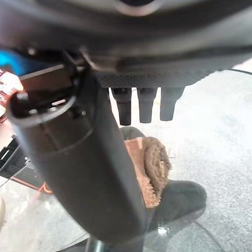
- Is the distance from the camera to pixel column 222, row 214 smaller than the distance from the camera to pixel column 186, row 179? Answer in JSON.
- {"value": true}
- Pixel column 185, row 17 further away than pixel column 204, row 235? Answer in JSON.
- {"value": false}
- Can you measure pixel column 78, row 153 to pixel column 222, row 214? In centimetres, please. Answer in JSON.
- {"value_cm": 50.4}
